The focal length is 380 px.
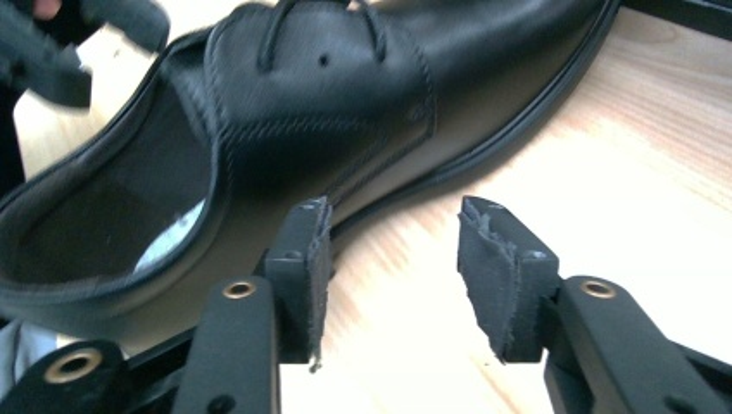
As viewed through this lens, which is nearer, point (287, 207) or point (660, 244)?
point (287, 207)

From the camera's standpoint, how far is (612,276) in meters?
0.14

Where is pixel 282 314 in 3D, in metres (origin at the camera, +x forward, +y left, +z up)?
(0.072, 0.016, -0.021)

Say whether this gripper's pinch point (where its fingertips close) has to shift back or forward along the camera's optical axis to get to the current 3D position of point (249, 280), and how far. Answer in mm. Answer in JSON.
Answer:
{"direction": "back", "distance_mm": 40}

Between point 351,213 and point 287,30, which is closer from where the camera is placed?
point 287,30

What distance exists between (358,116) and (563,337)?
0.263ft

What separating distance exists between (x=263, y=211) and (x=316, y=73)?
0.143 feet

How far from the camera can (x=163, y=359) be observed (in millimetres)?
64

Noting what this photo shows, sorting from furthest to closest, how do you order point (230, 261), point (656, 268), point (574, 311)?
1. point (656, 268)
2. point (230, 261)
3. point (574, 311)

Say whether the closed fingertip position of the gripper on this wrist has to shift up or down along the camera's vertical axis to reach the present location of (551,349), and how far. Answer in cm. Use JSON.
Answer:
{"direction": "down", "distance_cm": 2.1}

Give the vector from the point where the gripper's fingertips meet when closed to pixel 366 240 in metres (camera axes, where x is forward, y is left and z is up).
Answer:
(0.070, 0.008, -0.010)

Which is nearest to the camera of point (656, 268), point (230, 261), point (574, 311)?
point (574, 311)

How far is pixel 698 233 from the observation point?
0.14m

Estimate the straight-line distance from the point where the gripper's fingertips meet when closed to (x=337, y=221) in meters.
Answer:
0.04

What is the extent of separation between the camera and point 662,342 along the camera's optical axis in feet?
0.18

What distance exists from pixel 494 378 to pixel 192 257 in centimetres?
11.5

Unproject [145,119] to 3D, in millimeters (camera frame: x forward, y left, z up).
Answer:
(150, 88, 35)

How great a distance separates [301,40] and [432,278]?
108mm

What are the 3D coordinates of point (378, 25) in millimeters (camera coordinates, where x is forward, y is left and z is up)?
(120, -4, 58)

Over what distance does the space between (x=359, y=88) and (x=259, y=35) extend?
3.2cm

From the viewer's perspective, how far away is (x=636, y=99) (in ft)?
0.55

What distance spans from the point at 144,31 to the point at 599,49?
0.682ft

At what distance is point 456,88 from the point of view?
0.13m

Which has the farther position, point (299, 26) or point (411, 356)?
point (411, 356)

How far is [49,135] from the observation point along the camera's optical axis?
1.074 feet

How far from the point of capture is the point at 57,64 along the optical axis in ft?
0.43

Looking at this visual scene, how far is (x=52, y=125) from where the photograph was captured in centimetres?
33.2
